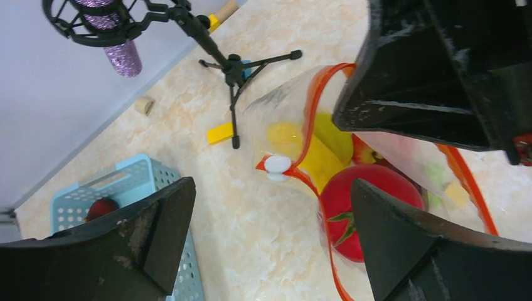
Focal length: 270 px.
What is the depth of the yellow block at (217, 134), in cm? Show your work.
Real span ≈ 4.8 cm
Edges: (207, 139), (232, 129)
Span in the image = √((232 - 207)² + (139 - 129)²) = 27 px
Distance = focal length × real span / span in the image = 270 × 4.8 / 27 = 48.0 cm
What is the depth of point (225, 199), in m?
0.448
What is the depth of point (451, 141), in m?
0.113
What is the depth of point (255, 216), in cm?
42.6
